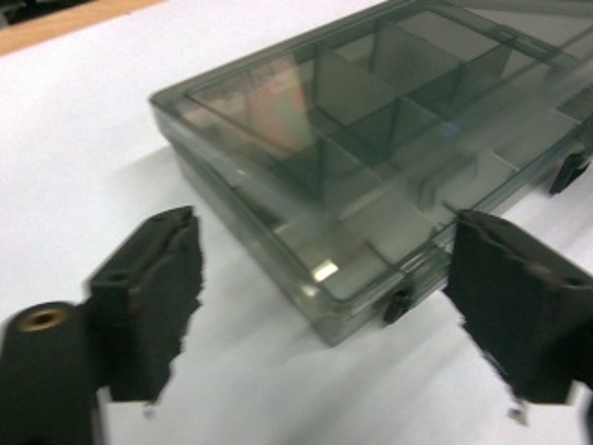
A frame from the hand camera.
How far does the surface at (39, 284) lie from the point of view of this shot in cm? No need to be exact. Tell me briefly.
Looks like 18 centimetres.
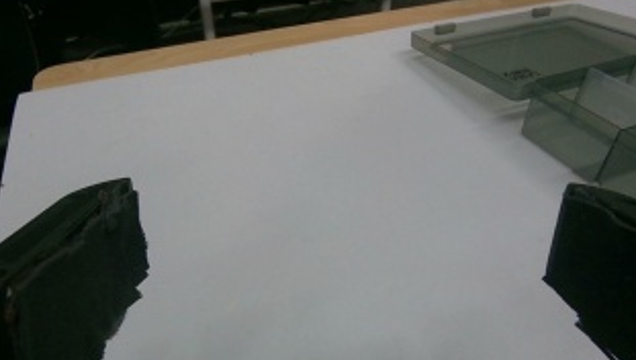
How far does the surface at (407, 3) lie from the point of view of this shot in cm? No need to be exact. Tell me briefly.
Looks like 225 centimetres.
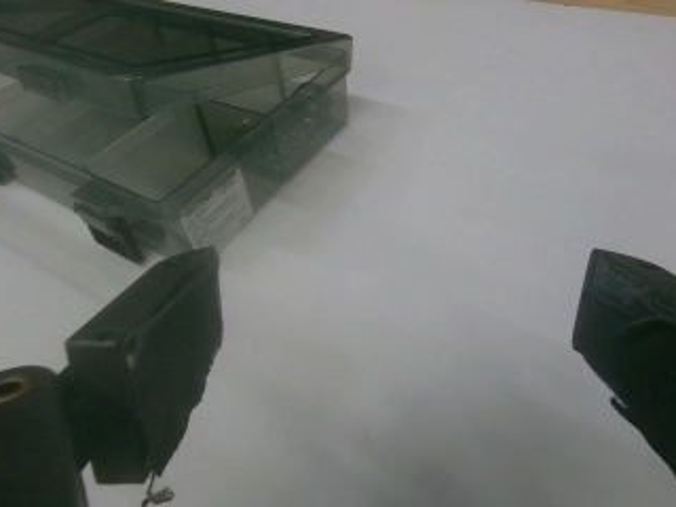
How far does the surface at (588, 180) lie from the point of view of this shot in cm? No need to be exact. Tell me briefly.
Looks like 21 centimetres.
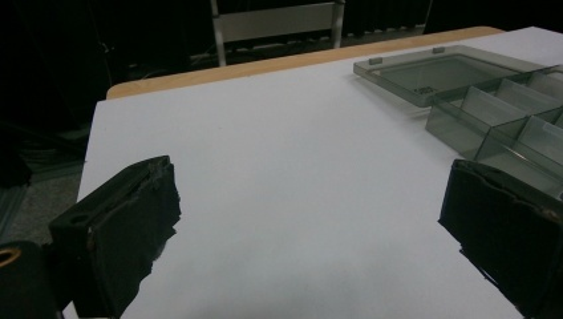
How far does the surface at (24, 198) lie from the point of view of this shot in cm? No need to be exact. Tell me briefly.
Looks like 110 centimetres.
